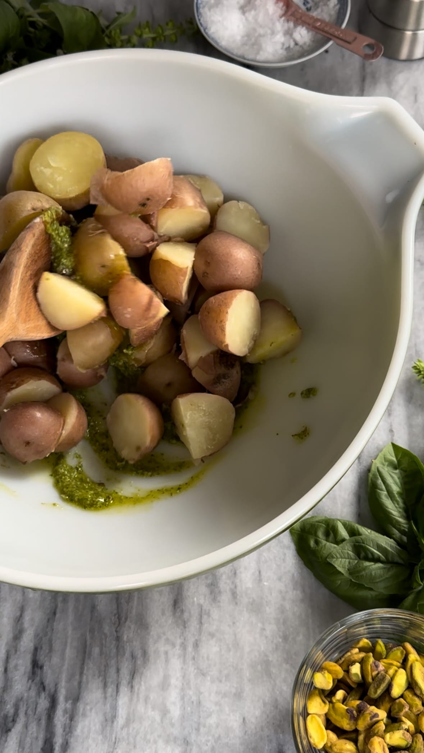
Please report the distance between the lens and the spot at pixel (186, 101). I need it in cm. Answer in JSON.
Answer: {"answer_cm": 54.7}
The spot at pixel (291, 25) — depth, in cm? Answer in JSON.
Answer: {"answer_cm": 60.2}
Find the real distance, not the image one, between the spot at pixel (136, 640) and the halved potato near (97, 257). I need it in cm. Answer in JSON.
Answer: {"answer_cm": 20.7}
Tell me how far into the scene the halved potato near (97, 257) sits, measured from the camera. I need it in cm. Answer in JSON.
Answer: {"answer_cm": 53.6}
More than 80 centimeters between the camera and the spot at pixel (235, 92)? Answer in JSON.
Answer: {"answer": false}
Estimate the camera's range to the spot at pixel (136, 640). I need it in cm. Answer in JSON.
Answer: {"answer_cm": 56.2}
